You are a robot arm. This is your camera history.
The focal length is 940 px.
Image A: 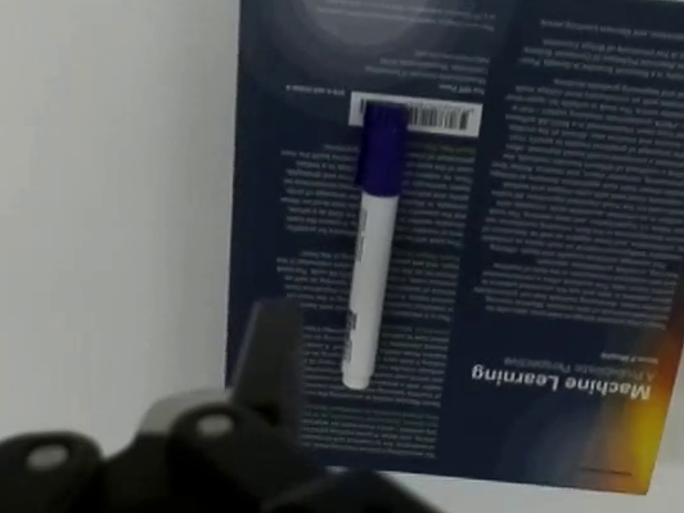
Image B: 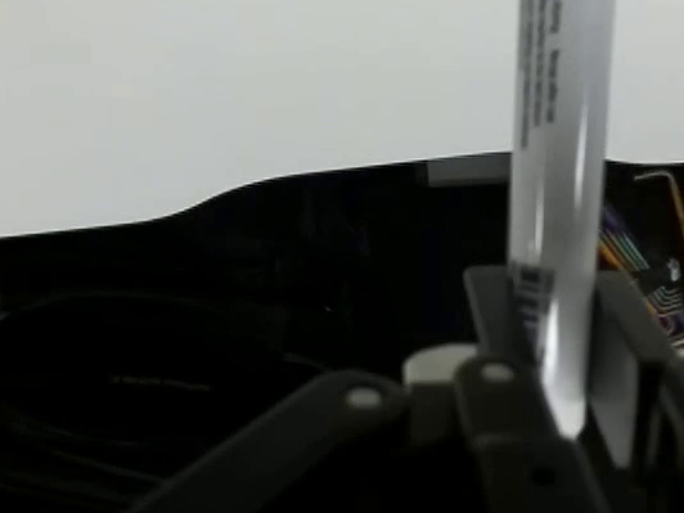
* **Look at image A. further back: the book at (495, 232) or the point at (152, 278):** the point at (152, 278)
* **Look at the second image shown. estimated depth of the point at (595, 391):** 15.7 cm
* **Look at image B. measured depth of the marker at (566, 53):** 14.0 cm
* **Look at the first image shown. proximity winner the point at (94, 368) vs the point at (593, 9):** the point at (593, 9)
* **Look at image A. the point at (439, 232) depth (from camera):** 41.2 cm
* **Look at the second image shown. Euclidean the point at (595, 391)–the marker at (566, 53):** 5.6 cm
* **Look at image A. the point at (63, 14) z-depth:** 42.7 cm
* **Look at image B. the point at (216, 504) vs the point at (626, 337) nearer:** the point at (216, 504)
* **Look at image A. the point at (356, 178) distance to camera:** 40.1 cm
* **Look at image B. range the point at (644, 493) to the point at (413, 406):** 3.7 cm
